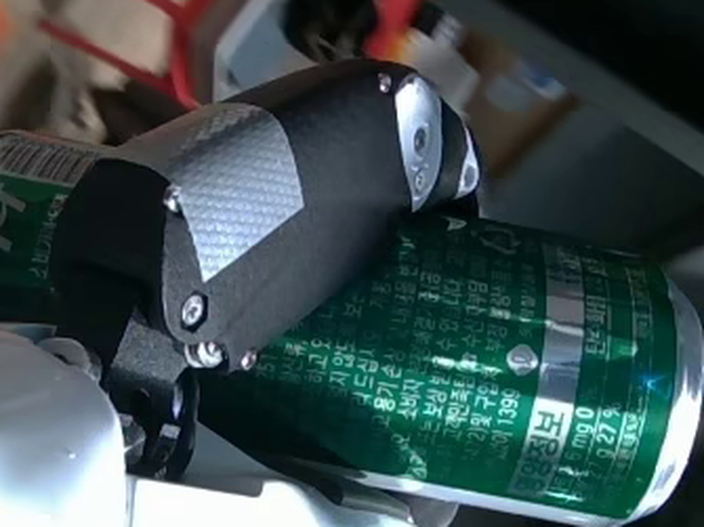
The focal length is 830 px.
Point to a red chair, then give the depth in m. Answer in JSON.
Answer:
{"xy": [198, 19], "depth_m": 1.785}

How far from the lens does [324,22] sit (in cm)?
195.4

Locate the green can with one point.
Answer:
(532, 362)

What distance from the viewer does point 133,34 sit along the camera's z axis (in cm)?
267.4

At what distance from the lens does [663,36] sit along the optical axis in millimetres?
3225

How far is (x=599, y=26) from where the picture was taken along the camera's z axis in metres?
3.308

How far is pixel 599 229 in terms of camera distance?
15.058ft

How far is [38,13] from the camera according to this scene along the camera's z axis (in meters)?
2.058

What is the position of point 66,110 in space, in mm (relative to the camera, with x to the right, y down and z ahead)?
(-903, -485, 2556)

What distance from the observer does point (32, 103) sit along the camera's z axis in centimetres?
231.7

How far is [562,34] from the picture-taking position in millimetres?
3434
